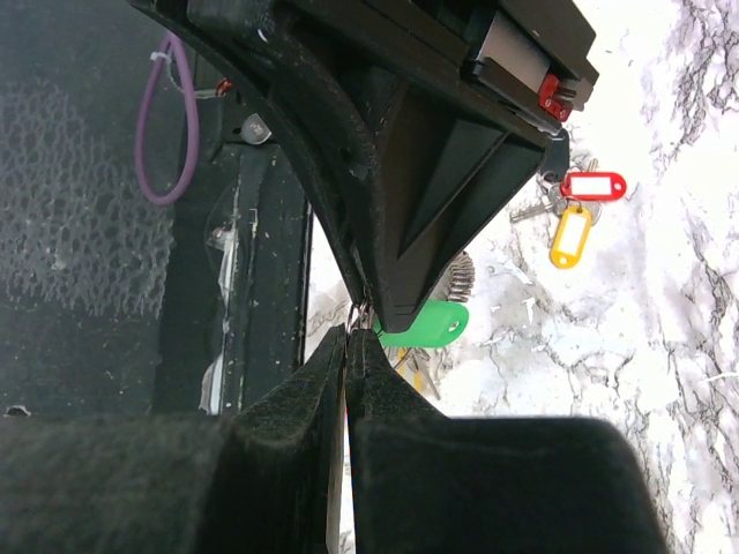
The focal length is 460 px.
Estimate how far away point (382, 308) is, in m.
0.150
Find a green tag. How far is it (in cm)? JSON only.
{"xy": [440, 323], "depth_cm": 18.5}
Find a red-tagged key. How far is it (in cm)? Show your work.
Pixel: (589, 185)
Edges: (560, 186), (626, 186)
Span in pixels = 626 - 560 = 66 px
Actual span: about 5.0 cm
Depth = focal length * actual span / span in pixels = 460 * 5.0 / 66 = 34.8 cm
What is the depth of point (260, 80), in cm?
9.4
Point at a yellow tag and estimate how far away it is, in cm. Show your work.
Pixel: (575, 224)
Edges: (560, 268), (581, 206)
Span in pixels = sqrt((581 - 560)^2 + (268 - 206)^2) = 65 px
Actual span: about 5.0 cm
Depth = focal length * actual span / span in pixels = 460 * 5.0 / 65 = 35.4 cm
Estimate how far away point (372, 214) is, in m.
0.114
